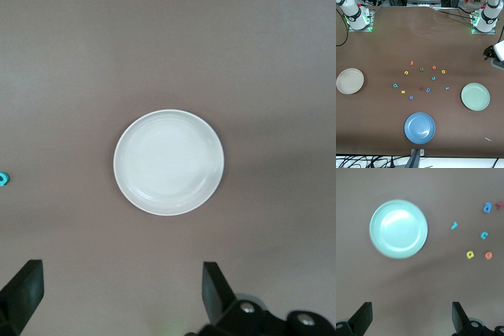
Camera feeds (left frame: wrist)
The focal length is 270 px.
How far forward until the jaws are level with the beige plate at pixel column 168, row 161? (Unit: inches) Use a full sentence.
The fingertips would draw even with the beige plate at pixel column 168, row 161 after a forward move of 13.7 in.

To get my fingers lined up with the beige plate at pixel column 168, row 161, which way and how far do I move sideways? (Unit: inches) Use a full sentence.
Compared with the fingertips, the beige plate at pixel column 168, row 161 sits off to the side by 2.5 in right.

